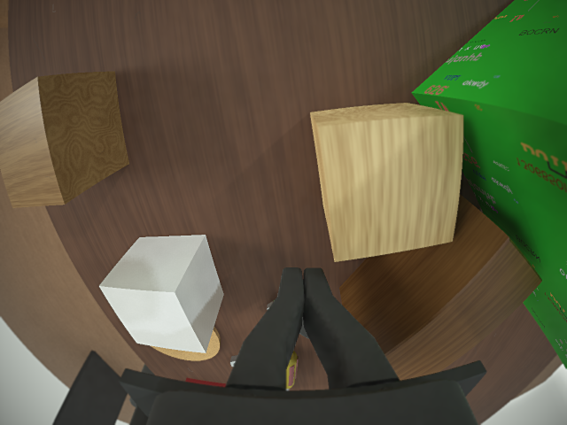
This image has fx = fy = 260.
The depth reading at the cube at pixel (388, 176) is 0.08 metres.
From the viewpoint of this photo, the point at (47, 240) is 1.07 metres away.
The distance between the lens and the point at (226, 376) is 0.23 metres.
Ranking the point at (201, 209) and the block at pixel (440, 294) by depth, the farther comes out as the point at (201, 209).
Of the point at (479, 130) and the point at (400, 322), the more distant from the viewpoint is the point at (400, 322).
